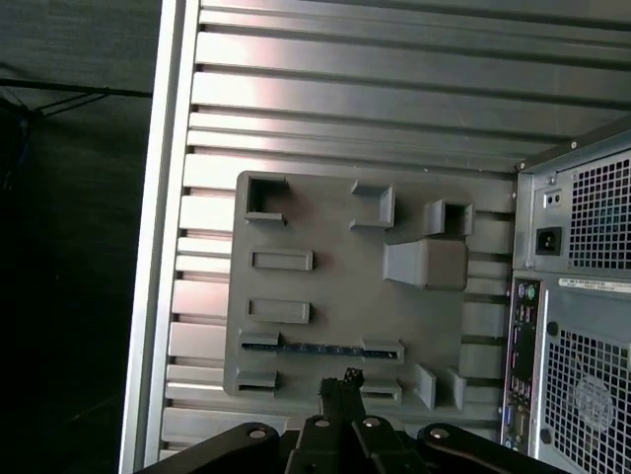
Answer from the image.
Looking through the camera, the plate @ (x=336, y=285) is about 36.2 cm away.
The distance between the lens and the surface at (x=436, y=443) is 10.1 cm.
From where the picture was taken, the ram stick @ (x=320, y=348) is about 35.3 cm away.
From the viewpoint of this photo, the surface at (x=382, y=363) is 35.9 cm away.
